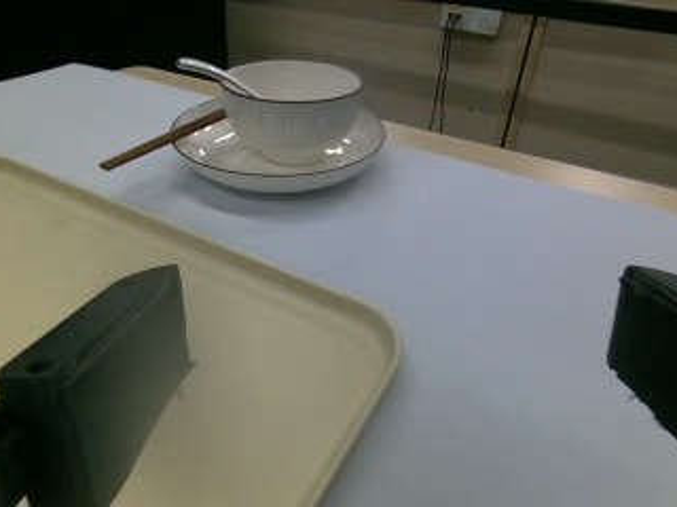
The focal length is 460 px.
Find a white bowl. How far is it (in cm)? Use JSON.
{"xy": [290, 121], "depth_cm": 33.8}
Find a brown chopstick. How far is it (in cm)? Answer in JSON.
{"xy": [178, 132], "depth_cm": 36.8}
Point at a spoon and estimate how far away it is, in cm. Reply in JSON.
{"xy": [189, 64], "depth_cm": 35.0}
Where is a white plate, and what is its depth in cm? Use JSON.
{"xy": [282, 178], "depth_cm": 33.6}
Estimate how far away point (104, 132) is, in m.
0.444
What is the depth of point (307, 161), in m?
0.384
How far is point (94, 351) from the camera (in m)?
0.066
